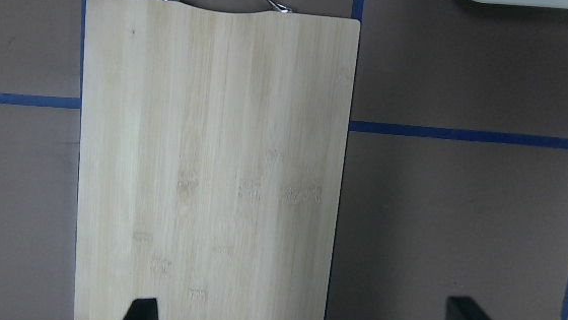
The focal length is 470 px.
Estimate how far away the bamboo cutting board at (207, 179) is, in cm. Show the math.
Real span ≈ 24.3 cm
Edge pixels: (80, 167), (338, 193)
Span in pixels = √((338 - 80)² + (193 - 167)²) = 259 px
Depth = focal length × real span / span in pixels = 470 × 24.3 / 259 = 44.1 cm
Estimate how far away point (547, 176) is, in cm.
44.0
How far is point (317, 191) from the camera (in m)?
0.440
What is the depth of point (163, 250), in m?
0.450
